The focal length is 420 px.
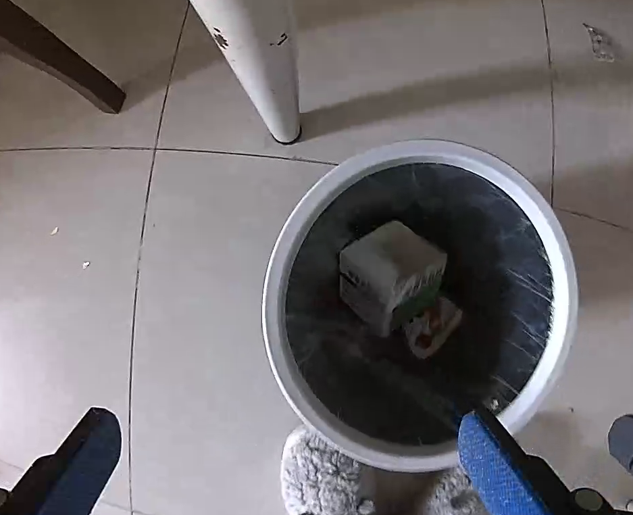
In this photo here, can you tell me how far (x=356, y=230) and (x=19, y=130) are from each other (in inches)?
23.45

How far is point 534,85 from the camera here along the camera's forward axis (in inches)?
21.31

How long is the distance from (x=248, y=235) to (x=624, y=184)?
23.93 inches

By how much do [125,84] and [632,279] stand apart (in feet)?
2.830

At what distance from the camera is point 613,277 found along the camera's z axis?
538 mm

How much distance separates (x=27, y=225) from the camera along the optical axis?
54.7 cm

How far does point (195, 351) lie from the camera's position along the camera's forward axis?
0.542 meters

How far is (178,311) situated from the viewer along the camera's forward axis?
1.782 feet

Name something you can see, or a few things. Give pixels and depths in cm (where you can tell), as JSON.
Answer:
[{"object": "red snack wrapper", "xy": [429, 328], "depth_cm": 44.9}, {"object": "white round trash bin", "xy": [419, 440], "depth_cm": 30.3}, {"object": "green-and-white medicine box", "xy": [388, 267]}]

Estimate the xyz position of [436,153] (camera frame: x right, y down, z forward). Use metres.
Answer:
(0.087, -0.077, 0.288)

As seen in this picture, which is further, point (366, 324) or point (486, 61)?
point (486, 61)

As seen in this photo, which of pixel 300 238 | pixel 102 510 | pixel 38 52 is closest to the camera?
pixel 300 238

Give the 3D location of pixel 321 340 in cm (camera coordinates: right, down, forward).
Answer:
(0.5, 7.6, 37.4)

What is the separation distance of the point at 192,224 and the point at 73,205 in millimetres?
201

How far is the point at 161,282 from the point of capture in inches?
21.41

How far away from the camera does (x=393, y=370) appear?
436 mm

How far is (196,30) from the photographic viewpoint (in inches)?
21.64

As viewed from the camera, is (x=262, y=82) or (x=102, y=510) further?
(x=102, y=510)
